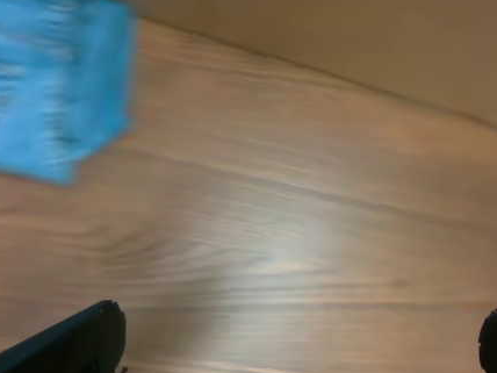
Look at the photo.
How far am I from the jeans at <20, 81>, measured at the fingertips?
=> 407mm
